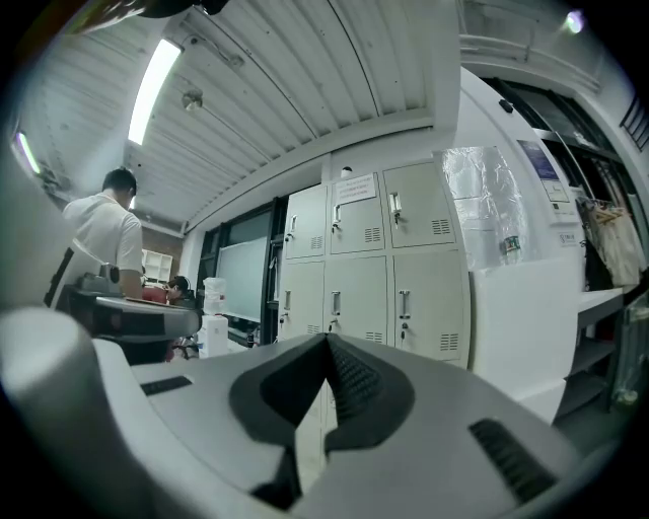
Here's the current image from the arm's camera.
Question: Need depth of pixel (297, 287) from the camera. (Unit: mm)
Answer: 800 millimetres.

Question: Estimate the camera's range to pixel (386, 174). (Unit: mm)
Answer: 687 millimetres.

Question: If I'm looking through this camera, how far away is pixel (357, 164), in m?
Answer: 1.325 metres.

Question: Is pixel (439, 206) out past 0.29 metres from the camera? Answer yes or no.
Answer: Yes.

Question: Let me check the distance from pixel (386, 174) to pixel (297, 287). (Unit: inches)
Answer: 29.3 inches.

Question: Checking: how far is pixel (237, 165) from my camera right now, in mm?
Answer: 1862 millimetres.

